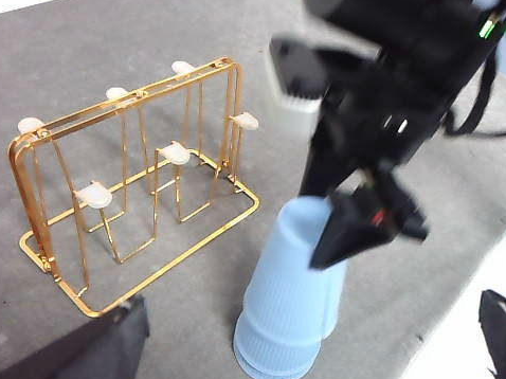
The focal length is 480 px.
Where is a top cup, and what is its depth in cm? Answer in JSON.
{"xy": [304, 253], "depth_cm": 34.5}
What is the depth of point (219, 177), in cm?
62.6
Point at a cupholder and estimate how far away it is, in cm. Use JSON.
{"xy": [128, 185], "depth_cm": 58.5}
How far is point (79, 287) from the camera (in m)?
0.486
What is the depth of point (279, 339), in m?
0.412
